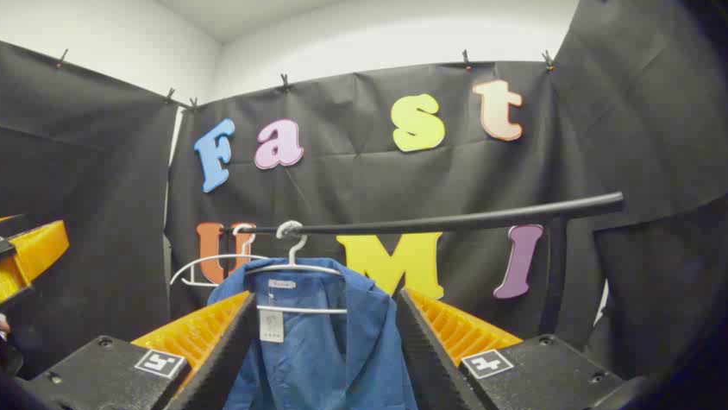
Please tell me the depth of the blue shirt at column 326, row 361 as seen from the camera. Answer in a sentence.
Answer:
It's roughly 18.0 inches from the lens.
Please tell me the depth of the spot at pixel column 452, row 173 as seen from the camera. Answer in a sentence.
Answer:
It's roughly 36.5 inches from the lens.
Please tell me the depth of the spot at pixel column 338, row 142 as seen from the camera. Answer in a sentence.
Answer:
It's roughly 40.2 inches from the lens.
Please tell me the depth of the spot at pixel column 356, row 26 as seen from the camera. Answer in a sentence.
Answer:
It's roughly 58.9 inches from the lens.
Please tell me the depth of the spot at pixel column 129, row 144 as seen from the camera. Answer in a sentence.
Answer:
It's roughly 33.3 inches from the lens.
Please tell me the depth of the spot at pixel column 185, row 184 as seen from the camera. Answer in a sentence.
Answer:
It's roughly 43.3 inches from the lens.
